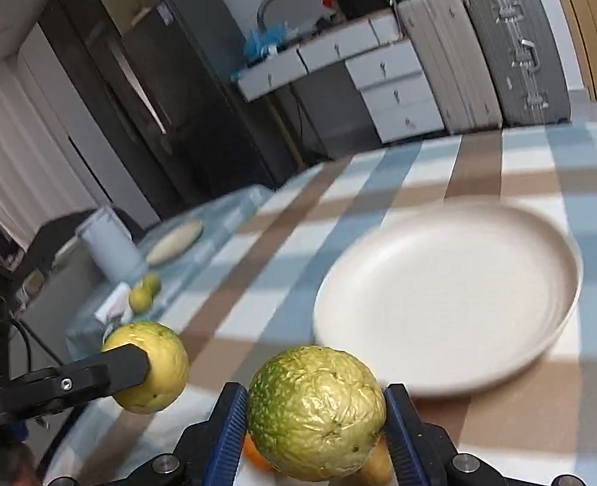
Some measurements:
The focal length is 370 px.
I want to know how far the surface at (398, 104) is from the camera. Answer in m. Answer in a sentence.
The surface at (398, 104) has a depth from the camera of 1.77 m.
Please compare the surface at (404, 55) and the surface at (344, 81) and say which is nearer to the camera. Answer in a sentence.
When the surface at (404, 55) and the surface at (344, 81) are compared by distance to the camera, the closer is the surface at (404, 55).
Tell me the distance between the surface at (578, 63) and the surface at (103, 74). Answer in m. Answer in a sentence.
The surface at (578, 63) and the surface at (103, 74) are 3.12 m apart.
